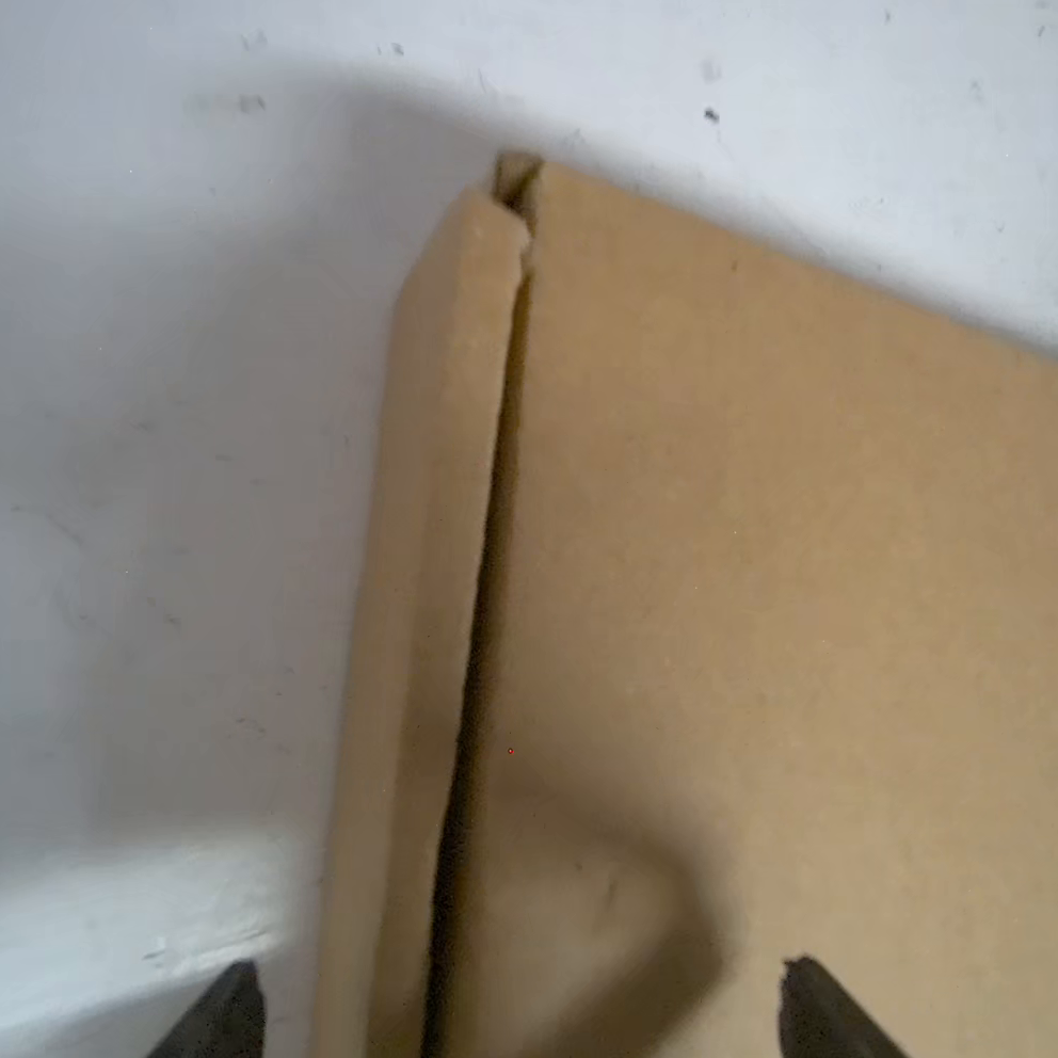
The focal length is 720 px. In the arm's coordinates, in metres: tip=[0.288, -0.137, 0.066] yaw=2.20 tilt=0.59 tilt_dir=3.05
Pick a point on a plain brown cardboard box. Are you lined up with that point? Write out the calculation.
Plain brown cardboard box: pixel (917, 692)
Spot straight below the gripper: (488, 965)
Error right in the image ≈ 0.080 m
Error up in the image ≈ 0.031 m
Image right, in the arm's axes = (cos(yaw), sin(yaw)) = (cos(2.20), sin(2.20)) = (-0.589, 0.808)
Image up, in the arm's axes = (-sin(yaw), cos(yaw)) = (-0.808, -0.589)
Move = error right × image right + error up × image up = 0.080 × (-0.589, 0.808) + 0.031 × (-0.808, -0.589) = (-0.072, 0.046) m
New position = tip + move = (0.288, -0.137) + (-0.072, 0.046) = (0.216, -0.091) m
Distance to move = √((-0.072)² + 0.046²) = 0.085 m
Lined up (within 0.02 m)? 0.085 ≥ 0.02, so no
